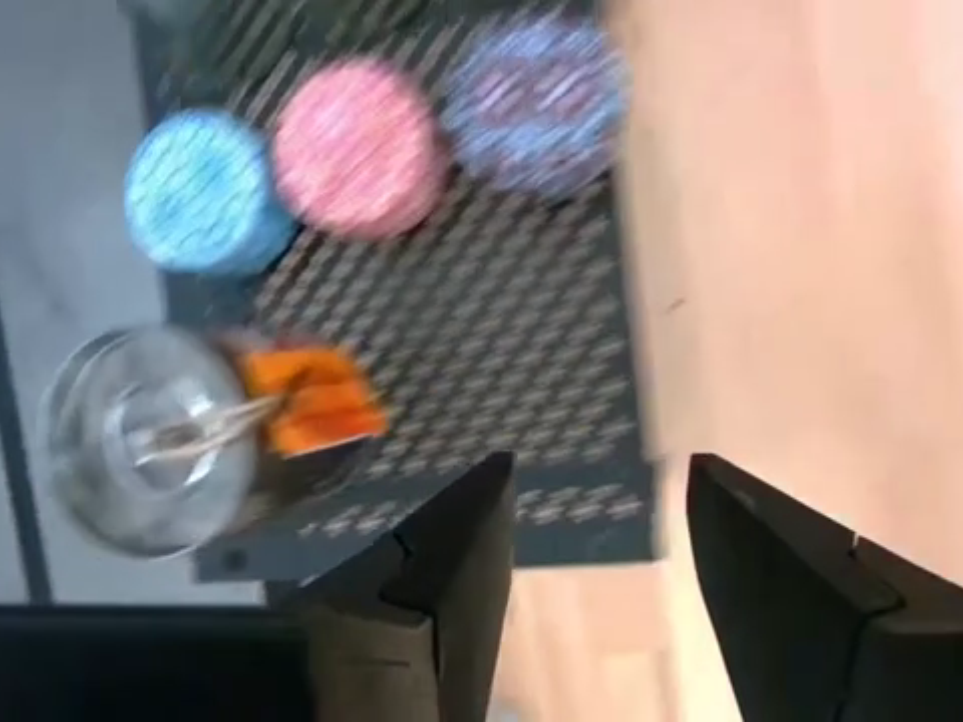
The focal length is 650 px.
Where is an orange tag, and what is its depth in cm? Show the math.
Pixel: (330, 414)
Opposite edges: (301, 349), (327, 446)
Size in the image = √((327 - 301)² + (446 - 349)²) = 100 px
Actual size ≈ 3.6 cm
Distance = focal length · actual size / size in the image = 650 · 3.6 / 100 = 23.4 cm
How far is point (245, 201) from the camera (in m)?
0.247
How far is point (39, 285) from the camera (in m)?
0.474
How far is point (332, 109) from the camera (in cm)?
23.8
